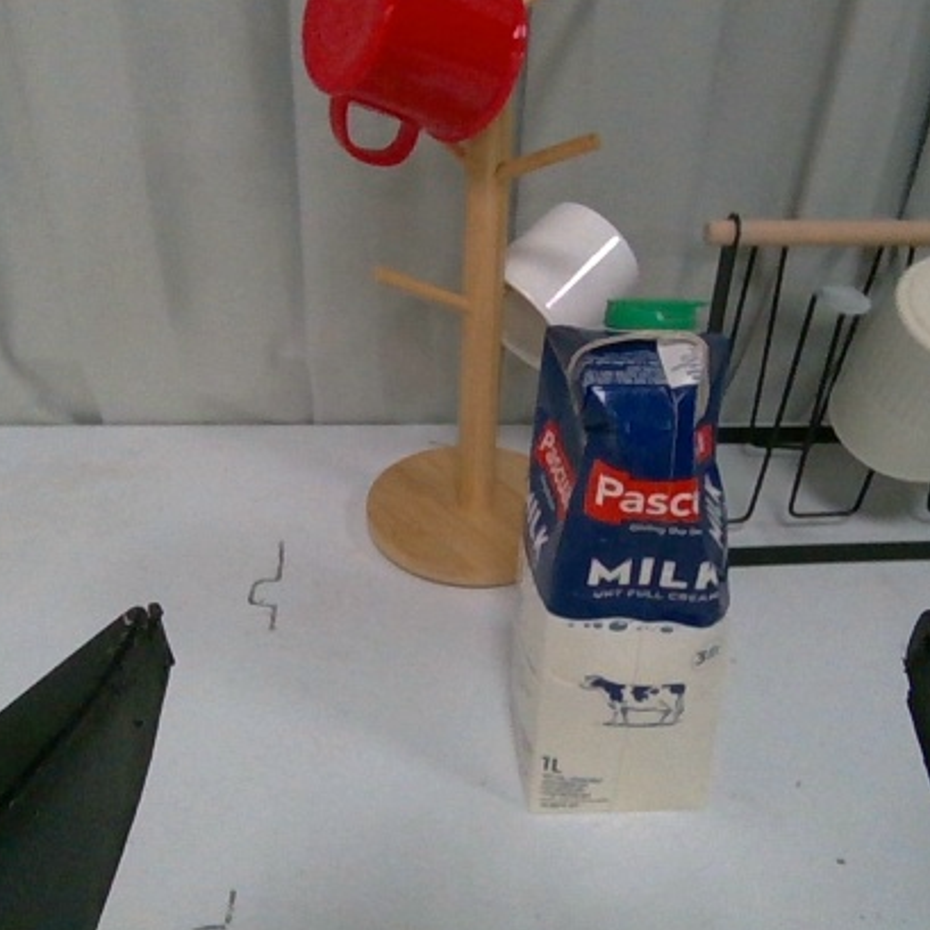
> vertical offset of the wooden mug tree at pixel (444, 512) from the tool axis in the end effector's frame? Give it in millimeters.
down: 234
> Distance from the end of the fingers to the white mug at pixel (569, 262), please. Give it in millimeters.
381
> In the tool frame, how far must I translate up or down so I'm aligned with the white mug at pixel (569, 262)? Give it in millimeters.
down: 91
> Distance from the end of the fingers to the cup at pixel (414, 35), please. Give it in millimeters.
292
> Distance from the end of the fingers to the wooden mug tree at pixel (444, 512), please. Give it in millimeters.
419
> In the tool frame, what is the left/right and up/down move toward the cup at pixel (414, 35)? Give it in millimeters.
left: 16 and up: 26
